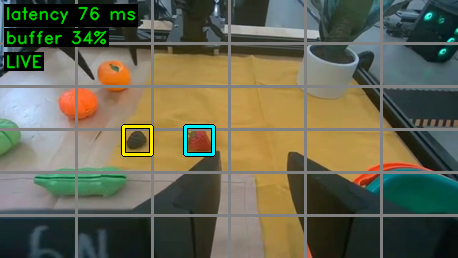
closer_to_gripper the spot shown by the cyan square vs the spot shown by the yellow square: spot shown by the cyan square
